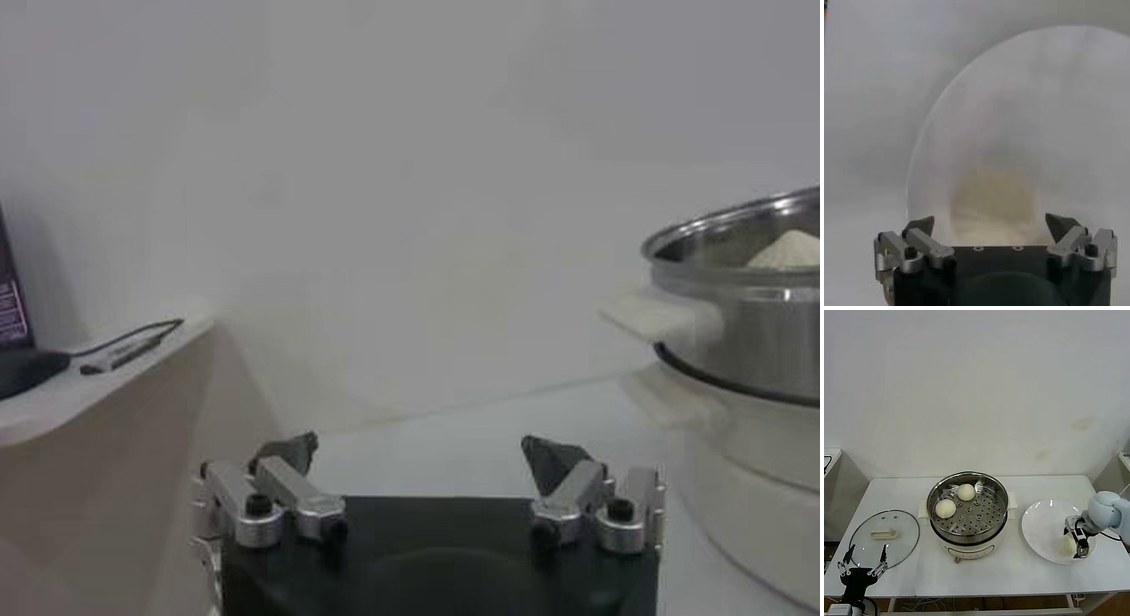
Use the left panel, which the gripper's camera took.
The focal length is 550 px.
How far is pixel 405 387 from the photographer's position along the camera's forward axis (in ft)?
2.483

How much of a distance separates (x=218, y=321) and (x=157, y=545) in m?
0.387

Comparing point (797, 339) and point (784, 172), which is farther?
point (784, 172)

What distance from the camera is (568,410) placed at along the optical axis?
0.668 metres

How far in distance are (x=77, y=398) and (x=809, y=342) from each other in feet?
1.766

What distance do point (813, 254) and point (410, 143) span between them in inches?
17.32

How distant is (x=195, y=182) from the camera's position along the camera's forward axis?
0.719m

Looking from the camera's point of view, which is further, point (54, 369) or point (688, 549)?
point (54, 369)

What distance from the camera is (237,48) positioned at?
0.677 meters

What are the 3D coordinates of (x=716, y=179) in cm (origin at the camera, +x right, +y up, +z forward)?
(36.6, 15.3, 65.9)

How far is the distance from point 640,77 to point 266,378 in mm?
613

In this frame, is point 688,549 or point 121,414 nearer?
point 688,549

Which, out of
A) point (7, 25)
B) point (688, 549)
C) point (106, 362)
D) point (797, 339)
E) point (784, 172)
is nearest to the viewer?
point (797, 339)

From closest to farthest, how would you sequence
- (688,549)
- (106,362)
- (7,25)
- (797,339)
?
(797,339) < (688,549) < (106,362) < (7,25)

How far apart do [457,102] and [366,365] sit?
35.9cm

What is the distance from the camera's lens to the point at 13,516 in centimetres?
86.4

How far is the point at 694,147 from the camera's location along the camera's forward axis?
2.145ft

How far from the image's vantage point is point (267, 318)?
0.753 metres

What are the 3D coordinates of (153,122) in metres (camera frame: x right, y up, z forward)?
(-0.335, 0.239, 0.707)

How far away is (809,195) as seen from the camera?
45.5 cm

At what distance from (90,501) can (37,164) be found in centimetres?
50.8

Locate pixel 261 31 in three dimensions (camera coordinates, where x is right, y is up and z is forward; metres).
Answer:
(-0.183, 0.339, 0.670)

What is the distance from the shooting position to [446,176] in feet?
2.260
